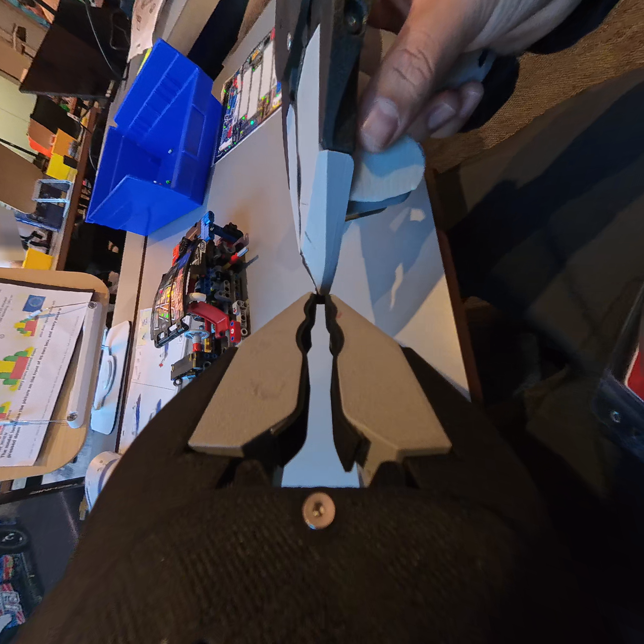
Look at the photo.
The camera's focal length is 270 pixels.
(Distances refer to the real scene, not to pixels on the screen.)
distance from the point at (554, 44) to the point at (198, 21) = 0.543 m.
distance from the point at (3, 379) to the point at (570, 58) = 1.451 m.
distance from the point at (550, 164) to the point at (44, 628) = 0.371 m.
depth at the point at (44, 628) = 0.040 m.
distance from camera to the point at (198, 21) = 0.424 m.
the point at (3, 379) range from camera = 0.419 m.
